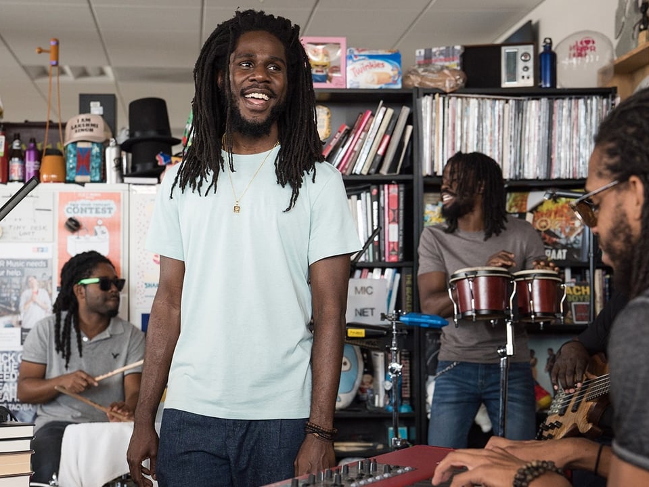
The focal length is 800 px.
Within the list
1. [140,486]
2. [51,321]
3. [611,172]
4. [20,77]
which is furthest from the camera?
[20,77]

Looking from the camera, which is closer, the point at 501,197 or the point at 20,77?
the point at 501,197

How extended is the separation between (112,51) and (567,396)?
15.6ft

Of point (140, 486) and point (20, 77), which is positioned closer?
point (140, 486)

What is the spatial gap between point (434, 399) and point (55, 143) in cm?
256

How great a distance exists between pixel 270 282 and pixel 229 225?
0.16 metres

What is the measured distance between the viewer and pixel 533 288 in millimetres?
3019

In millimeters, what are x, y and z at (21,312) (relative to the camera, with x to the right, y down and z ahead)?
(-1507, 344, 3921)

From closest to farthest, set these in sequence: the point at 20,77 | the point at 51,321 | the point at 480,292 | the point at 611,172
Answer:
1. the point at 611,172
2. the point at 480,292
3. the point at 51,321
4. the point at 20,77

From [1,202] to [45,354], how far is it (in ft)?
2.90

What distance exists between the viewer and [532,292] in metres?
3.02

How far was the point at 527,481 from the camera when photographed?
118cm

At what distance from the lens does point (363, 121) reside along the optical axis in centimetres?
394

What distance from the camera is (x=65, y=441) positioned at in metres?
2.98

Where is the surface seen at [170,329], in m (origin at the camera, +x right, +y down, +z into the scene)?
(-0.36, 0.20, 1.83)

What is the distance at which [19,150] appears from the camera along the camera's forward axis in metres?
4.06

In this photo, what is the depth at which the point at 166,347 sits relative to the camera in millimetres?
1827

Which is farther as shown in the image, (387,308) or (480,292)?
(387,308)

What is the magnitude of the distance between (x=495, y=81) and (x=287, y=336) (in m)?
2.79

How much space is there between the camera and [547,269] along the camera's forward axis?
3.02 metres

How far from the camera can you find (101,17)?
5.29m

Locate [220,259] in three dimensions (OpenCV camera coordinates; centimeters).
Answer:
(-23, 4, 173)

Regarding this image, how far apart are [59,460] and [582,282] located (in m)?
2.58
